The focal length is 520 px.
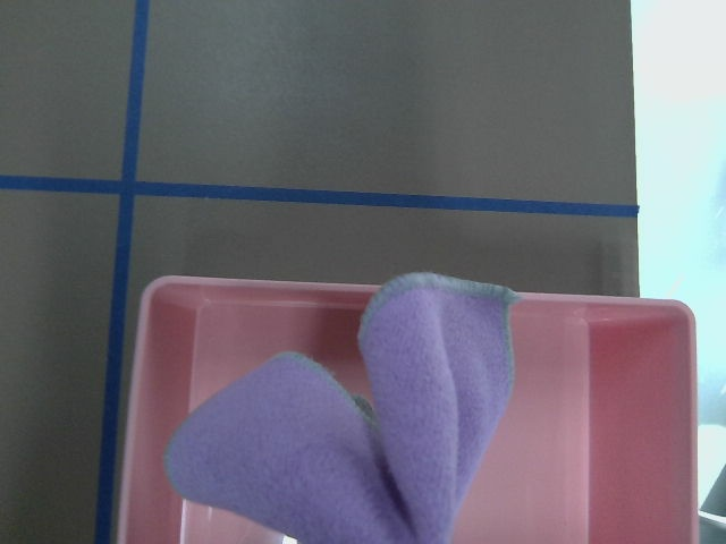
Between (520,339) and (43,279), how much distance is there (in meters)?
0.351

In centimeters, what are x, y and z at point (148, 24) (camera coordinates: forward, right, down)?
(39.7, -16.4, -18.7)

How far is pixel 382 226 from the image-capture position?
1.330 ft

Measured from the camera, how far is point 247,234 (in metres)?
0.392

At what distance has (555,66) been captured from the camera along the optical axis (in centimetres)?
43.4

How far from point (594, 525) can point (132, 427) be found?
1.084 feet

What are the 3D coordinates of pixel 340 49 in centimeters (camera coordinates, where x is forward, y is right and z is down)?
(41.4, -1.9, -17.5)

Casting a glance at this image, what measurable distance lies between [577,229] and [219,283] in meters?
0.289

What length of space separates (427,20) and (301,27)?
4.01 inches

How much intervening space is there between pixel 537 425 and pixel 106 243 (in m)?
0.346

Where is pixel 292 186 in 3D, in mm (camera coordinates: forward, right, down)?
(399, -55, -64)

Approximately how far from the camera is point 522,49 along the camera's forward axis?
1.419 feet

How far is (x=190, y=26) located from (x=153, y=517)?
34.5 cm

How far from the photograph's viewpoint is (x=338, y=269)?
398mm

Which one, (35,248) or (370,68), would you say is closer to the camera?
(35,248)

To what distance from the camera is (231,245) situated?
39.0cm

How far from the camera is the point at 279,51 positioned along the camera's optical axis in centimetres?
40.7

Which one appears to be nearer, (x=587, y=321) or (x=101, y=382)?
(x=101, y=382)

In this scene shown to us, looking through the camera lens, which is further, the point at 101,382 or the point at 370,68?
the point at 370,68

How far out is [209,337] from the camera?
379 mm

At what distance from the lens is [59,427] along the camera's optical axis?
0.365m
